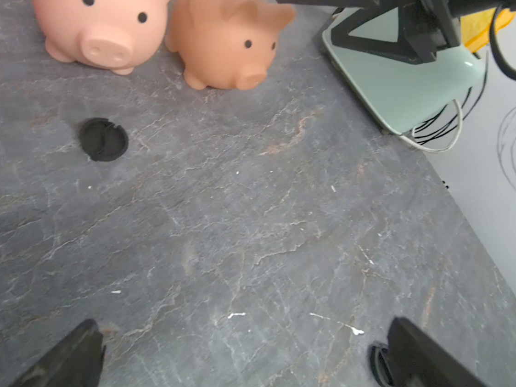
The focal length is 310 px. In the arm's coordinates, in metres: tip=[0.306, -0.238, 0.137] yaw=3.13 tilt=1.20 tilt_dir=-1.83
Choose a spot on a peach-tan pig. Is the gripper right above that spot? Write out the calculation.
Peach-tan pig: at (227, 27)
Going straight down, the gripper lands at: (124, 366)
Error right in the image: about 0.014 m
Error up in the image: about 0.234 m
Image right, in the arm's axes = (cos(yaw), sin(yaw)) = (cos(3.13), sin(3.13)) = (-1.000, 0.012)
Image up, in the arm's axes = (-sin(yaw), cos(yaw)) = (-0.012, -1.000)
Move = error right * image right + error up * image up = 0.014 * (-1.000, 0.012) + 0.234 * (-0.012, -1.000) = (-0.017, -0.234) m
Goal = tip + move = (0.306, -0.238) + (-0.017, -0.234) = (0.289, -0.472) m
Length of the move = sqrt((-0.017)^2 + (-0.234)^2) = 0.235 m
Lined up (within 0.02 m)? 0.235 >= 0.02, so no
